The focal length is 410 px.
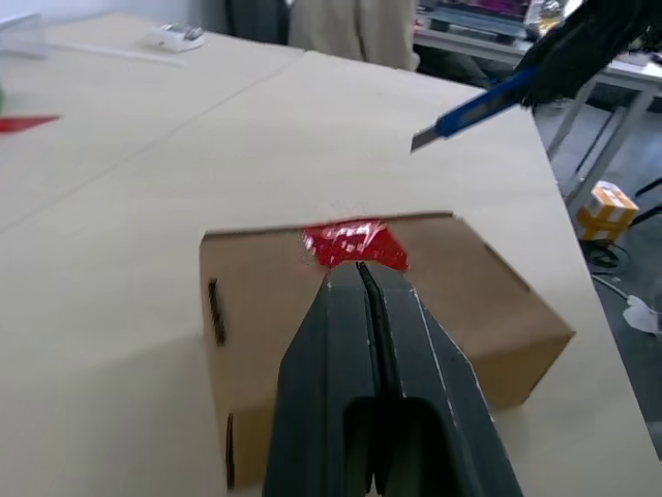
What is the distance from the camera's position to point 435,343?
2.58 inches

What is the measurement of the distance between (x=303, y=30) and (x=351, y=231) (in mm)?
879

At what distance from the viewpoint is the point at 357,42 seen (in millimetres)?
927

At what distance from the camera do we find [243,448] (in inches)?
5.35

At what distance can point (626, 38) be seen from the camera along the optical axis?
0.199m

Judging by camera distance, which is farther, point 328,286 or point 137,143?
point 137,143

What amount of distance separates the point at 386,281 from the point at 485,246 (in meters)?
0.145

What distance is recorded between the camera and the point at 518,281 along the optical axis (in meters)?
0.188

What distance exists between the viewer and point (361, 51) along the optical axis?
93.3 centimetres

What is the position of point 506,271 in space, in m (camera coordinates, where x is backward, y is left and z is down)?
(-0.192, -0.084, 0.010)

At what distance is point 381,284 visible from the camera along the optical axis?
77 mm

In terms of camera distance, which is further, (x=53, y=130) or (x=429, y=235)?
(x=53, y=130)

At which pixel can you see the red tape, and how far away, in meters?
(352, 243), 0.191 meters

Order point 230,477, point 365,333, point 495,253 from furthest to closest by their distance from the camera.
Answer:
point 495,253 > point 230,477 > point 365,333

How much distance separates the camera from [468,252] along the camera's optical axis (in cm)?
20.1

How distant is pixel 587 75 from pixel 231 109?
1.123 feet

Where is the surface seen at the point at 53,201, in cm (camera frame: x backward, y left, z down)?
(-28.2, 19.3, -3.4)
